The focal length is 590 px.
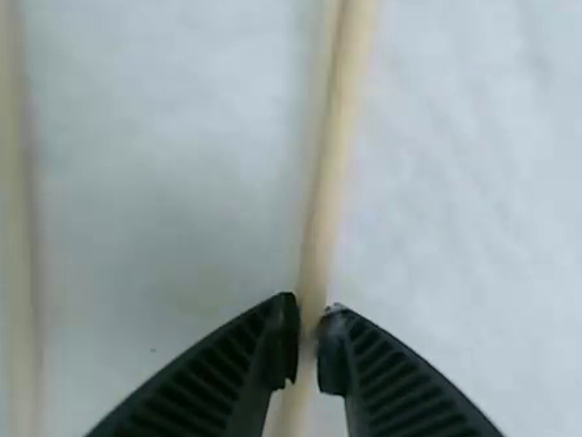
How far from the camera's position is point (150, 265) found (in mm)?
130

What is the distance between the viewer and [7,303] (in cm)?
13.8

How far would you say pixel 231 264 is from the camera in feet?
0.419

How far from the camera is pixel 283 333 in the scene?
0.396 feet

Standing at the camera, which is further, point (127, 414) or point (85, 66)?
point (85, 66)

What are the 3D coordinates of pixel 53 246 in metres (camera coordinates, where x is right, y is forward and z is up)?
(-0.050, 0.130, -0.006)

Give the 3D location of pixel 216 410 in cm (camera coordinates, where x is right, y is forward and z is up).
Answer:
(-1.2, 9.6, -3.1)

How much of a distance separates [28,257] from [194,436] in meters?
0.064

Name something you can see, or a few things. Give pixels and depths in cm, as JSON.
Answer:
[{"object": "chopstick", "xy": [336, 164], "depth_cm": 11.6}]

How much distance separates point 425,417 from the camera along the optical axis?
0.301ft

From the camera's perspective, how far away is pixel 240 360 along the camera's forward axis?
0.108 m

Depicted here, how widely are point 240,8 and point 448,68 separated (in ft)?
0.126

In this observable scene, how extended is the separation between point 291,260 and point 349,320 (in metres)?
0.018

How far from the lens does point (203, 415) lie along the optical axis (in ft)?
0.309

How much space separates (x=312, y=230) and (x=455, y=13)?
4.9 centimetres

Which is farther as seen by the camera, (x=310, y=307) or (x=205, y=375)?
(x=310, y=307)

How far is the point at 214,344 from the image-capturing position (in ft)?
0.361
